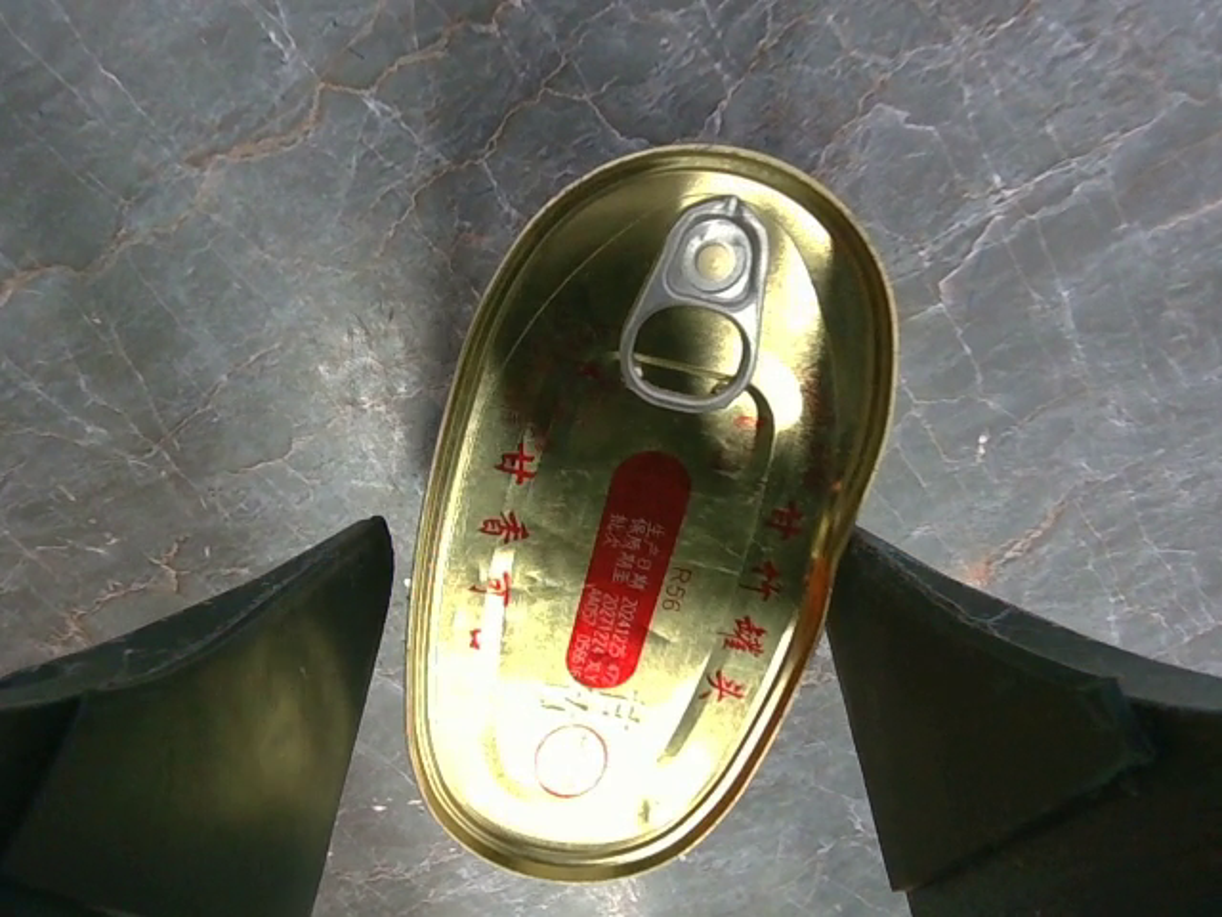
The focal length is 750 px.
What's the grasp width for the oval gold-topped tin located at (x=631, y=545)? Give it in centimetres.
7.2 centimetres
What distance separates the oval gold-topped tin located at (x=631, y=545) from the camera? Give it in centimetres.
13.1 centimetres
